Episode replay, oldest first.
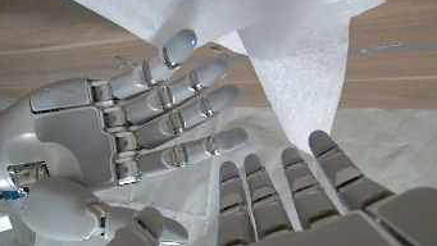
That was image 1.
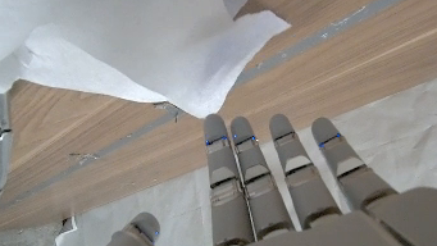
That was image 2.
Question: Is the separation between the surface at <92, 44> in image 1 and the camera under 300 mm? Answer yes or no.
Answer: No

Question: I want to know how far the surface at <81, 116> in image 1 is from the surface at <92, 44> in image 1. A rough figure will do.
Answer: ~214 mm

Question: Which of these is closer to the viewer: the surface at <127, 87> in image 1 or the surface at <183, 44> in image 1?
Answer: The surface at <183, 44> in image 1, by the look of it.

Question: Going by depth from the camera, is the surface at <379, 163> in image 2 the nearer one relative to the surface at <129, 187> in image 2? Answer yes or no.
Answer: Yes

